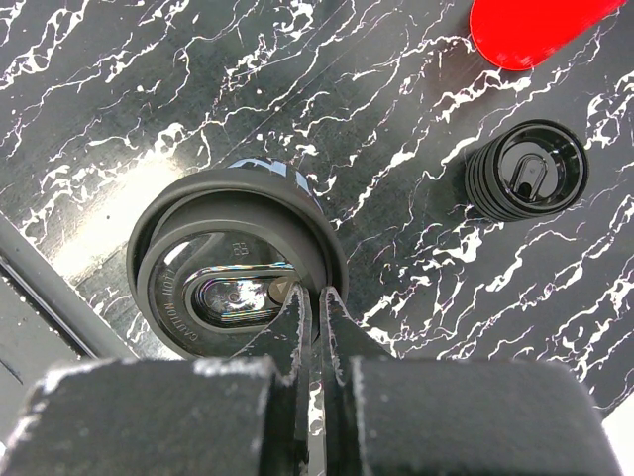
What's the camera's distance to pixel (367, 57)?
42.3 cm
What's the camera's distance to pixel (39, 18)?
40.4 cm
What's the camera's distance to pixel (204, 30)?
41.3 cm
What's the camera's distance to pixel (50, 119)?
40.6 cm
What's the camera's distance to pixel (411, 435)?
3.4 cm
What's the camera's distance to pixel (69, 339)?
41.3 cm
